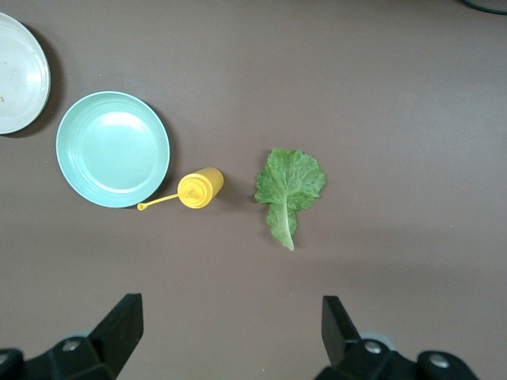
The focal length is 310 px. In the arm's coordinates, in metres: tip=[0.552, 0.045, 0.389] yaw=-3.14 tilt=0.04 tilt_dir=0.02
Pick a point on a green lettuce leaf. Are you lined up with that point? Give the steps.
Green lettuce leaf: pixel (291, 181)
Spot straight below the gripper: (255, 200)
Error right in the picture ≈ 0.061 m
Error up in the picture ≈ 0.033 m
Picture right, in the arm's axes = (cos(yaw), sin(yaw)) = (cos(-3.14), sin(-3.14)) = (-1.000, -0.002)
Picture up, in the arm's axes = (-sin(yaw), cos(yaw)) = (0.002, -1.000)
Move = error right × picture right + error up × picture up = 0.061 × (-1.000, -0.002) + 0.033 × (0.002, -1.000) = (-0.061, -0.033) m
Target = tip + move = (0.552, 0.045) + (-0.061, -0.033) = (0.491, 0.012) m
Length of the move = √((-0.061)² + (-0.033)²) = 0.069 m
Lined up (within 0.02 m)? 0.069 ≥ 0.02, so no
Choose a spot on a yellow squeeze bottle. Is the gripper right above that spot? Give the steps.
Yellow squeeze bottle: pixel (200, 186)
Spot straight below the gripper: (255, 200)
Error right in the picture ≈ -0.068 m
Error up in the picture ≈ 0.039 m
Picture right, in the arm's axes = (cos(yaw), sin(yaw)) = (cos(-3.14), sin(-3.14)) = (-1.000, -0.002)
Picture up, in the arm's axes = (-sin(yaw), cos(yaw)) = (0.002, -1.000)
Move = error right × picture right + error up × picture up = -0.068 × (-1.000, -0.002) + 0.039 × (0.002, -1.000) = (0.068, -0.039) m
Target = tip + move = (0.552, 0.045) + (0.068, -0.039) = (0.620, 0.006) m
Length of the move = √(0.068² + (-0.039)²) = 0.078 m
Lined up (within 0.02 m)? 0.078 ≥ 0.02, so no
